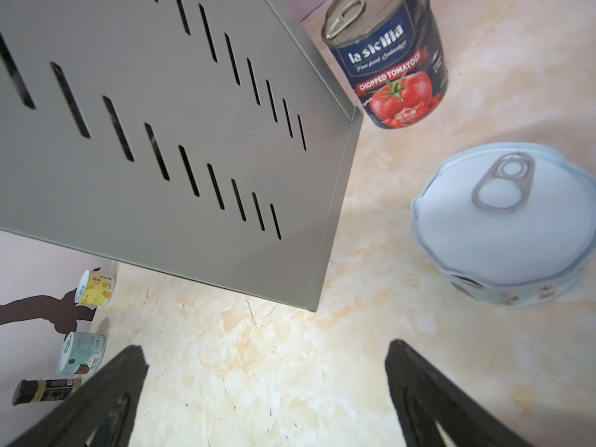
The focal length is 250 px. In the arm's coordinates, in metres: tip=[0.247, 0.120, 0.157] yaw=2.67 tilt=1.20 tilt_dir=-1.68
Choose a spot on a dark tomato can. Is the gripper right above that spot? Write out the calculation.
Dark tomato can: at (389, 69)
Where the gripper would land: (394, 370)
Error right in the image ≈ 0.075 m
Error up in the image ≈ 0.187 m
Image right, in the arm's axes = (cos(yaw), sin(yaw)) = (cos(2.67), sin(2.67)) = (-0.891, 0.454)
Image up, in the arm's axes = (-sin(yaw), cos(yaw)) = (-0.454, -0.891)
Move = error right × image right + error up × image up = 0.075 × (-0.891, 0.454) + 0.187 × (-0.454, -0.891) = (-0.152, -0.133) m
Goal = tip + move = (0.247, 0.120) + (-0.152, -0.133) = (0.095, -0.013) m
Length of the move = √((-0.152)² + (-0.133)²) = 0.202 m
Lined up (within 0.02 m)? 0.202 ≥ 0.02, so no
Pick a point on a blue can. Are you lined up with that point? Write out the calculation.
Blue can: at (510, 220)
Where the gripper would land: (394, 370)
Error right in the image ≈ 0.093 m
Error up in the image ≈ 0.054 m
Image right, in the arm's axes = (cos(yaw), sin(yaw)) = (cos(2.67), sin(2.67)) = (-0.891, 0.454)
Image up, in the arm's axes = (-sin(yaw), cos(yaw)) = (-0.454, -0.891)
Move = error right × image right + error up × image up = 0.093 × (-0.891, 0.454) + 0.054 × (-0.454, -0.891) = (-0.107, -0.006) m
Goal = tip + move = (0.247, 0.120) + (-0.107, -0.006) = (0.140, 0.114) m
Length of the move = √((-0.107)² + (-0.006)²) = 0.107 m
Lined up (within 0.02 m)? 0.107 ≥ 0.02, so no
